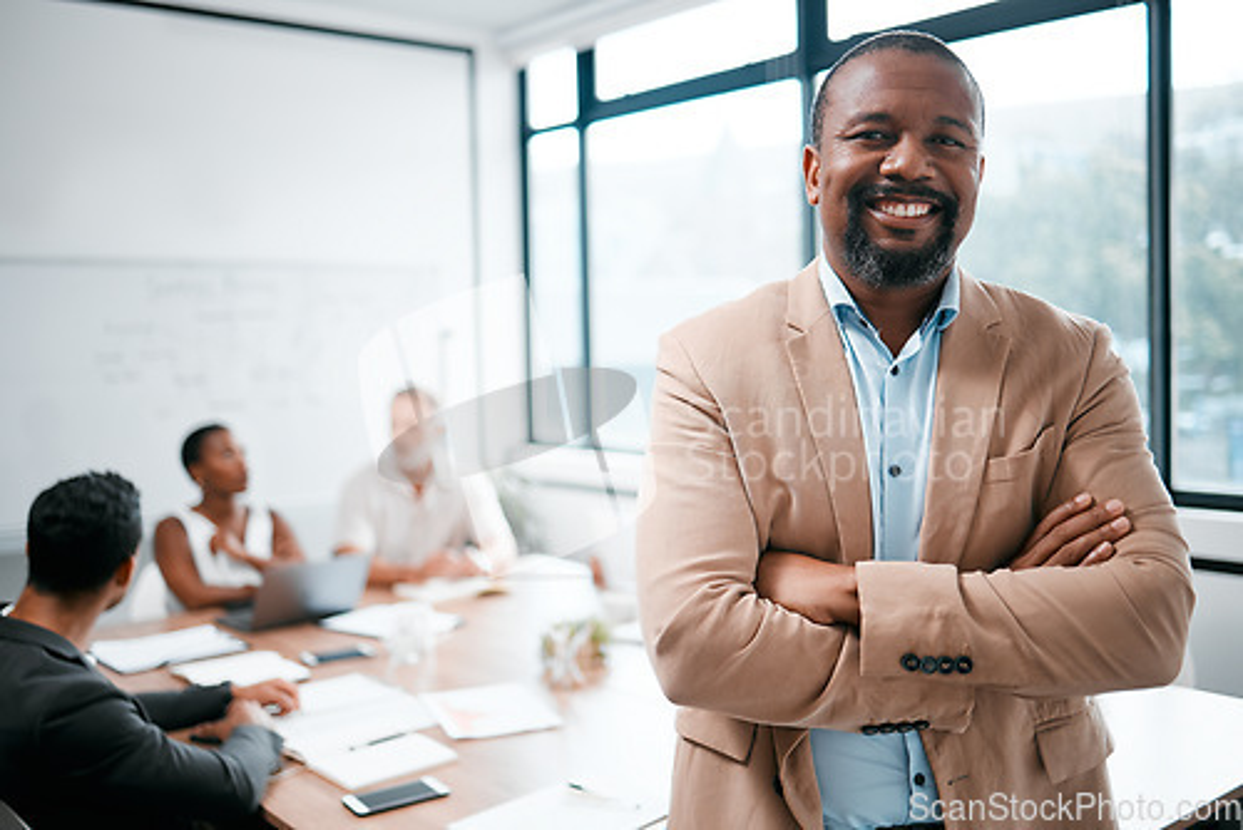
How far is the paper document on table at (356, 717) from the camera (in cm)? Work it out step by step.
Edge pixels: (279, 734), (417, 698)
True span parallel to the image plane ~ 31.7 cm
Span in pixels = sqrt((417 - 279)**2 + (734 - 698)**2) = 143 px
Focal length ~ 1050 px
Distance = focal length * true span / span in pixels = 1050 * 31.7 / 143 = 232.8 cm
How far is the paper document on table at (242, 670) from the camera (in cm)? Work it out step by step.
Edge pixels: (173, 673), (303, 665)
True span parallel to the image plane ~ 33.6 cm
Span in pixels = sqrt((303 - 173)**2 + (673 - 665)**2) = 130 px
Distance = focal length * true span / span in pixels = 1050 * 33.6 / 130 = 271.4 cm
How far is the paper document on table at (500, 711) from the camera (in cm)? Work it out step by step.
Edge pixels: (432, 717), (551, 701)
True span parallel to the image plane ~ 26.7 cm
Span in pixels = sqrt((551 - 432)**2 + (717 - 701)**2) = 120 px
Distance = focal length * true span / span in pixels = 1050 * 26.7 / 120 = 233.6 cm
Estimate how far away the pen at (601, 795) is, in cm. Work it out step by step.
Edge pixels: (566, 785), (636, 804)
True span parallel to the image plane ~ 13.0 cm
Span in pixels = sqrt((636 - 566)**2 + (804 - 785)**2) = 73 px
Distance = focal length * true span / span in pixels = 1050 * 13.0 / 73 = 187.0 cm
